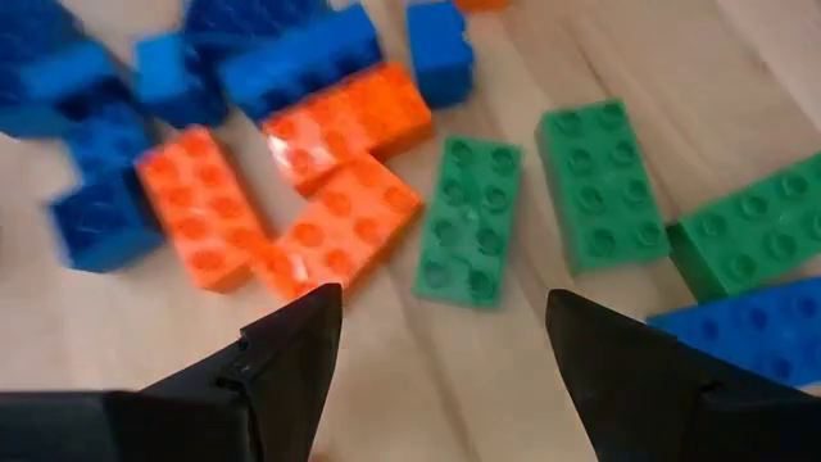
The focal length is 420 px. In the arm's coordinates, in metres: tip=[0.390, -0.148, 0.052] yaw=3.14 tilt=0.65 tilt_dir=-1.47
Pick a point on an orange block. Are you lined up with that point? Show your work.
Orange block: at (209, 218)
Where the gripper would land if it went straight down: (452, 326)
Offset right in the picture ≈ -0.095 m
Offset up in the picture ≈ 0.042 m
Picture right, in the arm's axes = (cos(yaw), sin(yaw)) = (cos(3.14), sin(3.14)) = (-1.000, 0.002)
Picture up, in the arm's axes = (-sin(yaw), cos(yaw)) = (-0.002, -1.000)
Move = offset right × picture right + offset up × picture up = -0.095 × (-1.000, 0.002) + 0.042 × (-0.002, -1.000) = (0.095, -0.042) m
New position = tip + move = (0.390, -0.148) + (0.095, -0.042) = (0.485, -0.190) m
Distance to move = √(0.095² + (-0.042)²) = 0.104 m
Lined up (within 0.02 m)? 0.104 ≥ 0.02, so no
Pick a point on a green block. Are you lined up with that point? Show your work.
Green block: at (471, 209)
Where the gripper would land if it went straight down: (452, 326)
Offset right in the picture ≈ 0.008 m
Offset up in the picture ≈ 0.042 m
Picture right, in the arm's axes = (cos(yaw), sin(yaw)) = (cos(3.14), sin(3.14)) = (-1.000, 0.002)
Picture up, in the arm's axes = (-sin(yaw), cos(yaw)) = (-0.002, -1.000)
Move = offset right × picture right + offset up × picture up = 0.008 × (-1.000, 0.002) + 0.042 × (-0.002, -1.000) = (-0.008, -0.042) m
New position = tip + move = (0.390, -0.148) + (-0.008, -0.042) = (0.382, -0.190) m
Distance to move = √((-0.008)² + (-0.042)²) = 0.043 m
Lined up (within 0.02 m)? 0.043 ≥ 0.02, so no
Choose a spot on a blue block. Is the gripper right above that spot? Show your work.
Blue block: at (440, 49)
Where the gripper would land if it went straight down: (452, 326)
Offset right in the picture ≈ -0.001 m
Offset up in the picture ≈ 0.104 m
Picture right, in the arm's axes = (cos(yaw), sin(yaw)) = (cos(3.14), sin(3.14)) = (-1.000, 0.002)
Picture up, in the arm's axes = (-sin(yaw), cos(yaw)) = (-0.002, -1.000)
Move = offset right × picture right + offset up × picture up = -0.001 × (-1.000, 0.002) + 0.104 × (-0.002, -1.000) = (0.001, -0.104) m
New position = tip + move = (0.390, -0.148) + (0.001, -0.104) = (0.391, -0.252) m
Distance to move = √(0.001² + (-0.104)²) = 0.104 m
Lined up (within 0.02 m)? 0.104 ≥ 0.02, so no
